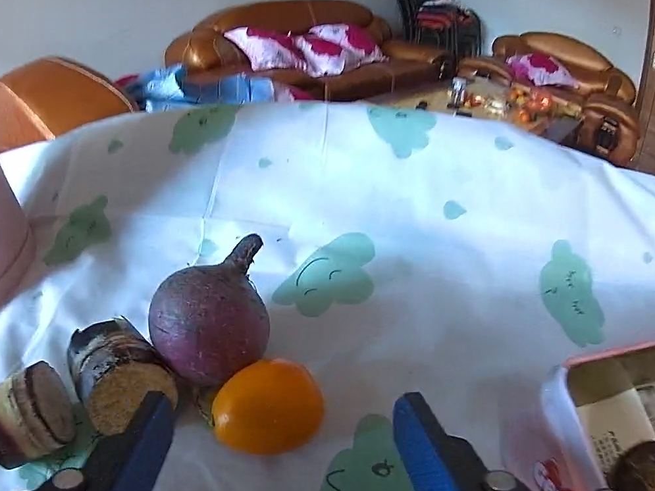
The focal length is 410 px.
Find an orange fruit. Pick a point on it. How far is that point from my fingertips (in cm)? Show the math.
Where the fingertips would meet: at (284, 404), depth ≈ 12.9 cm
Orange fruit: at (267, 408), depth ≈ 13.3 cm
Ahead = object depth − fingertip depth = 13.3 − 12.9 = 0.4 cm
Right of the fingertips ≈ -0.6 cm
Down from the fingertips ≈ 0.2 cm
Straight-line distance = √(ahead² + right² + down²) = √(0.4² + (-0.6)² + 0.2²) = 0.7 cm
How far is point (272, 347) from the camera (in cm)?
18.5
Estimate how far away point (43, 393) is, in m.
0.136
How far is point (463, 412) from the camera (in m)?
0.151
